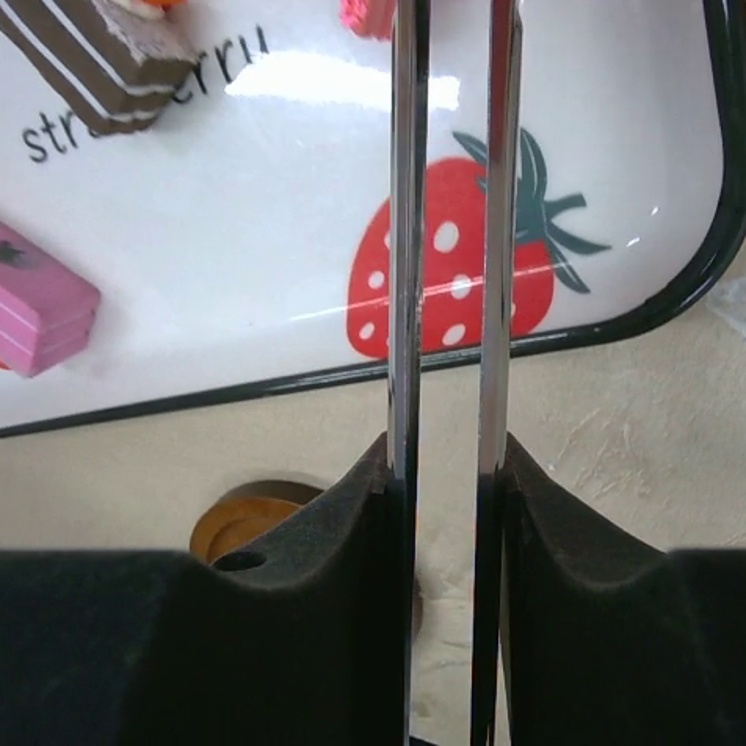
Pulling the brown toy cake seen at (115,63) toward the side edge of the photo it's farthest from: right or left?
right
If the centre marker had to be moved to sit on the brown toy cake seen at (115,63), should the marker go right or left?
left
